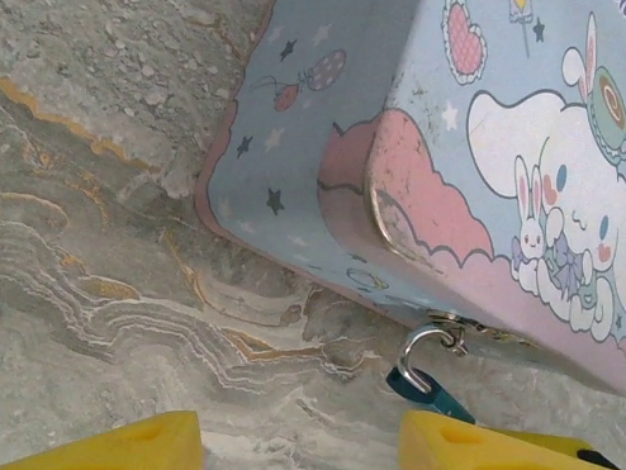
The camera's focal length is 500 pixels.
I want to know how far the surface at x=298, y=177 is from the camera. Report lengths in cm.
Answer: 10.6 cm.
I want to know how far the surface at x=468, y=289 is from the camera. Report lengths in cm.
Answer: 11.2 cm.
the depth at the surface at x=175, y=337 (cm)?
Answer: 14.5 cm.
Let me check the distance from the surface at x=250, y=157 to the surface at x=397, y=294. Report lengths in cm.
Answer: 5.4 cm.
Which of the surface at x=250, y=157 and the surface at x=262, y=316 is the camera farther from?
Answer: The surface at x=262, y=316.
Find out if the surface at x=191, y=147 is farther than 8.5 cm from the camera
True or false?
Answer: True.
